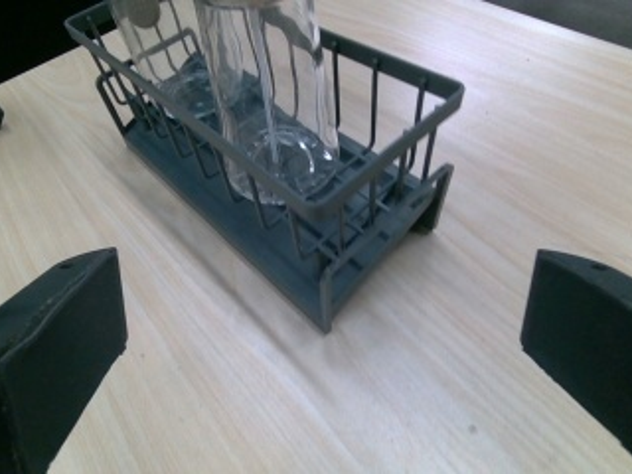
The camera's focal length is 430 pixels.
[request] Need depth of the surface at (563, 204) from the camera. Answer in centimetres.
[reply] 27.2 centimetres.
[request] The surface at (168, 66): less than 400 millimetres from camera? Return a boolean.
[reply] True
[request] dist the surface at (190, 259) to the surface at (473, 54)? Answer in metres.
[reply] 0.292 metres.
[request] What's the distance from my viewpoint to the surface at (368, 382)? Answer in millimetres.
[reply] 214 millimetres.
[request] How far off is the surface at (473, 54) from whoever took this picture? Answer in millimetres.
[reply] 373 millimetres.
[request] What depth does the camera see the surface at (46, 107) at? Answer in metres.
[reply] 0.382 metres.
